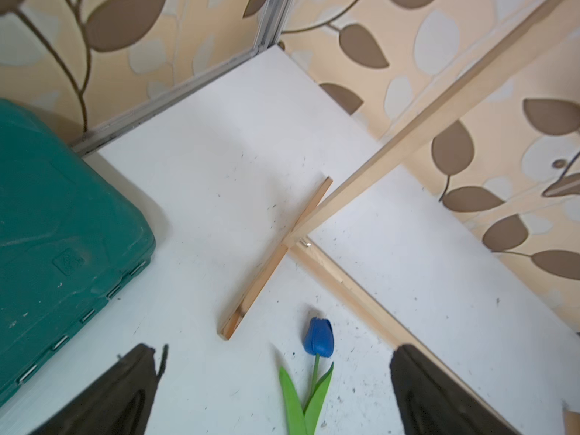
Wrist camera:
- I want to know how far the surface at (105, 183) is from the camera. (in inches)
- 9.0in
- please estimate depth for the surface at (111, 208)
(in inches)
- 8.7in
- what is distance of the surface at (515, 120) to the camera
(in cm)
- 43.8cm
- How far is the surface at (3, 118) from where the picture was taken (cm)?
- 20.6cm
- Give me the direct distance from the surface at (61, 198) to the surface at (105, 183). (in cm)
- 3.6cm
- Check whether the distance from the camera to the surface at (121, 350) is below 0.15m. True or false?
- false
